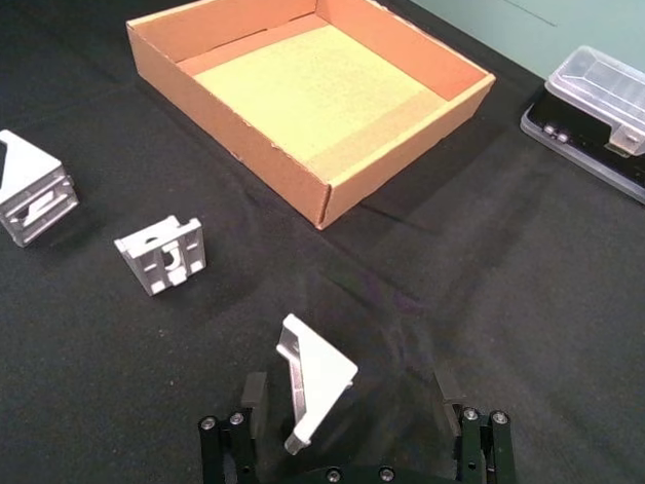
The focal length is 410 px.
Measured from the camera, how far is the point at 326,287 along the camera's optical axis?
23.6 centimetres

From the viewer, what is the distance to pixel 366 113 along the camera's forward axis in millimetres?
333

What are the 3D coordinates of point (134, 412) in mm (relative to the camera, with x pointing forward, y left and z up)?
(182, 86, -78)

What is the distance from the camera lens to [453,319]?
0.239 meters

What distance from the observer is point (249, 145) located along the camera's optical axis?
0.259m

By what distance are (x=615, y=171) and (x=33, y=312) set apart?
41.7cm

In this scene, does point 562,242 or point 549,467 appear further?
point 562,242

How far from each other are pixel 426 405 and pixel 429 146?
0.651 ft

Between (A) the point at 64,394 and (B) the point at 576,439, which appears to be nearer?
(A) the point at 64,394

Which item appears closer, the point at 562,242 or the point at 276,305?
the point at 276,305

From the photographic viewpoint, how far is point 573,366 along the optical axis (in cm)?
23.6

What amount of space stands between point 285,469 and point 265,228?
0.133 meters

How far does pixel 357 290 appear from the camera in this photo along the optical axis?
0.783 feet

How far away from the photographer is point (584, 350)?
0.798 feet

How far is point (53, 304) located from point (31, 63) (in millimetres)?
209

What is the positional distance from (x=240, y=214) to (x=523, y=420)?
7.76 inches

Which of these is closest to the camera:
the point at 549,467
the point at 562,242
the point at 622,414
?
the point at 549,467

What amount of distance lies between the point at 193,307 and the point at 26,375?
0.079 metres

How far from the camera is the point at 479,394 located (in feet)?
0.707

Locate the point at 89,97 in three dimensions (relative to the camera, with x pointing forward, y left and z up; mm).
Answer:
(290, 169, 105)

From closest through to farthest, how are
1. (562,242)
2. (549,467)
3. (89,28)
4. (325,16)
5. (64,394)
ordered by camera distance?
(64,394), (549,467), (562,242), (89,28), (325,16)

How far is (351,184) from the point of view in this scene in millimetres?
242

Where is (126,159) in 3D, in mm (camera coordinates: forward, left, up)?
(263, 128, 54)
